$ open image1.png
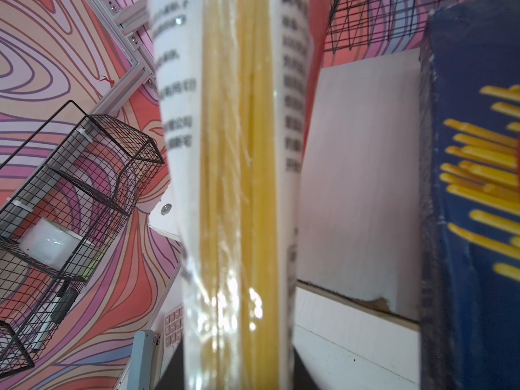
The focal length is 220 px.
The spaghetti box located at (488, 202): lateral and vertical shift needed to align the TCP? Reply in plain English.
The end effector points straight at the spaghetti box located at (488, 202) after shifting 9.3 centimetres to the right and 5.0 centimetres up.
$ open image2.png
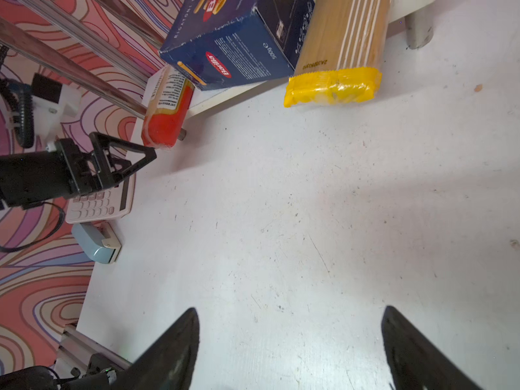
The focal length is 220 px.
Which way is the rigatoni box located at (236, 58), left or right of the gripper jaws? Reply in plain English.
Relative to the gripper, the rigatoni box located at (236, 58) is on the left.
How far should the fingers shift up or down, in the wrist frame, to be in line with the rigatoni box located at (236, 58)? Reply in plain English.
Looking through the wrist camera, the vertical separation between the gripper's forward line and the rigatoni box located at (236, 58) is 10.6 centimetres up.
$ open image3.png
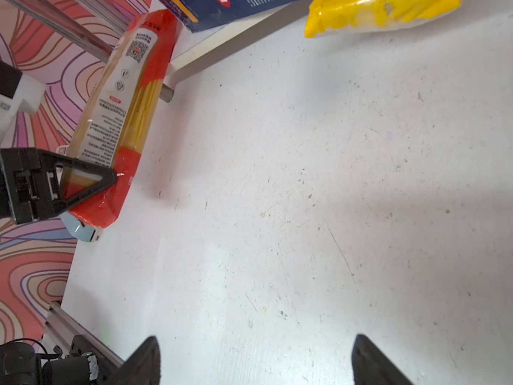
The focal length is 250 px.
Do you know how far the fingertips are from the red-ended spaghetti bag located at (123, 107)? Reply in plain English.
Distance from the claw tips to the red-ended spaghetti bag located at (123, 107) is estimated at 31.7 centimetres.
